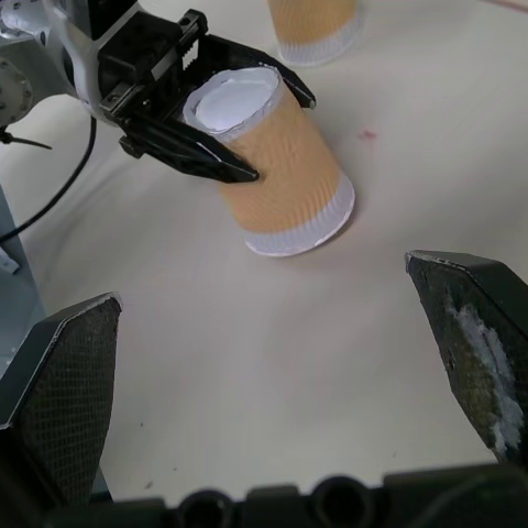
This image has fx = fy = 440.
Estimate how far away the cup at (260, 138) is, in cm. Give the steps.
Physical size ≈ 11.3 cm
Opposite edges: (226, 70), (316, 247)
Apparent size = sqrt((316 - 226)^2 + (247 - 70)^2) = 199 px
Distance from the camera = focal length * physical size / apparent size = 440 * 11.3 / 199 = 25.0 cm
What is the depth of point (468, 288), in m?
0.07
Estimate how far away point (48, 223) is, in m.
0.37
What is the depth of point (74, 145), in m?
0.42
